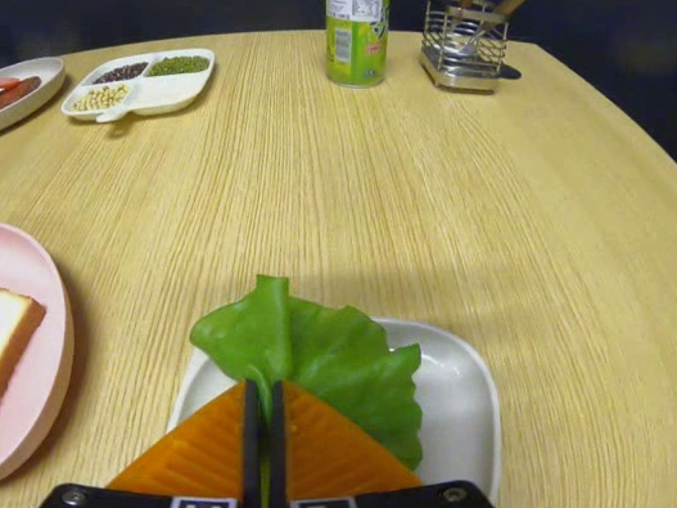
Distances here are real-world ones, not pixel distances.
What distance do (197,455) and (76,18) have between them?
2.798ft

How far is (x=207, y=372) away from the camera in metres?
0.185

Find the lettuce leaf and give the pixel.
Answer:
(320,355)

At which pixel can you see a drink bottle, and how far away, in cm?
(357, 4), 31.7 cm

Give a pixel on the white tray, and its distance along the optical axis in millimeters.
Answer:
(461, 394), 184 millimeters

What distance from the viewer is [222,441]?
0.104 meters

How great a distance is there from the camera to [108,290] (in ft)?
0.727

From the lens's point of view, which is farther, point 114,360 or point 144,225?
point 144,225

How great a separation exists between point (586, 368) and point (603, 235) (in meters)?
0.121

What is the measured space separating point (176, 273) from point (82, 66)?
481 millimetres

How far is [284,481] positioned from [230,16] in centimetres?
72.3

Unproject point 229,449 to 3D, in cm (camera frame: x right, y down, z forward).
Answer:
(-2.7, 6.1, 10.0)

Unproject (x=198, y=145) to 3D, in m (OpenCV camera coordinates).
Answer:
(-0.114, -0.102, 0.324)

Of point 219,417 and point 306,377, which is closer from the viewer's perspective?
point 219,417

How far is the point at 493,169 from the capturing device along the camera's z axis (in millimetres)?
310

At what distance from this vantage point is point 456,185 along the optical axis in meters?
0.295

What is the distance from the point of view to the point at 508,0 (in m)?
0.296

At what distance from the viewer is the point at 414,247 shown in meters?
0.255

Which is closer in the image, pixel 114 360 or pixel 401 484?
pixel 401 484

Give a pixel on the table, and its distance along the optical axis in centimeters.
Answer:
[333,175], 30.1 centimeters

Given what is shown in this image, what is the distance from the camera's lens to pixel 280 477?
87mm

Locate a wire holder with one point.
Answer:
[464, 43]
